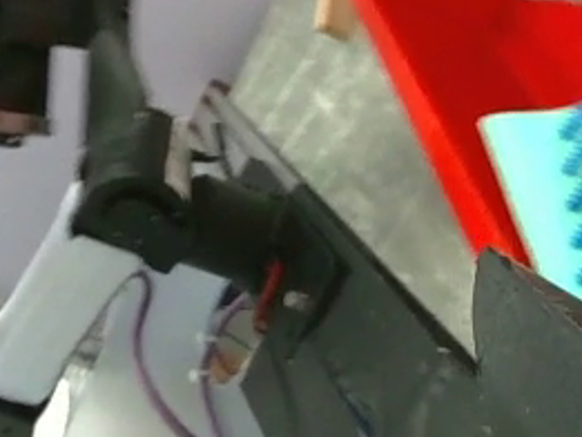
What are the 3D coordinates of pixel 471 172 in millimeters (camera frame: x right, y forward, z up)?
(63, 311, 16)

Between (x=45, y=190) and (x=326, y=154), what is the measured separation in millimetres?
373

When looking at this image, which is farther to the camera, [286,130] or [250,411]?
[286,130]

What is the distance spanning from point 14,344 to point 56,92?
28.1 cm

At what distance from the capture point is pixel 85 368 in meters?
0.905

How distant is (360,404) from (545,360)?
1.137 ft

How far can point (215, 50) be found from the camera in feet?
2.772

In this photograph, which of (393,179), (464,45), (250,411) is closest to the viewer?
(464,45)

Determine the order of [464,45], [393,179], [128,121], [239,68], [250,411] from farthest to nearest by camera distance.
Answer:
[239,68] → [250,411] → [393,179] → [464,45] → [128,121]

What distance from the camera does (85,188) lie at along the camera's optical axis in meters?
0.521

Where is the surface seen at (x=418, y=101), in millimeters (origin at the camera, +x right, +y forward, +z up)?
(50, 349, 47)

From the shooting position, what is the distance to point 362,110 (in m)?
0.564

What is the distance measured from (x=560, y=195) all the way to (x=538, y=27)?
242 millimetres

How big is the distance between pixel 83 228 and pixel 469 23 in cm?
26.0

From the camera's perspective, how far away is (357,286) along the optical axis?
1.625 feet

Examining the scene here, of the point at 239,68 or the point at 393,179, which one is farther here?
the point at 239,68

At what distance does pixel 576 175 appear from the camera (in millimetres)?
203

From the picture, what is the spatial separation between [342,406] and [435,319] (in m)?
0.076

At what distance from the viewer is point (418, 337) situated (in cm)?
43.2

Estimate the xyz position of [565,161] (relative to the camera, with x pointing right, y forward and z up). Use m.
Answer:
(0.063, 0.206, 0.013)

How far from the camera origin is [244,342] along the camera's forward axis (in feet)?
1.955

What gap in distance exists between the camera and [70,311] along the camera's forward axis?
609mm
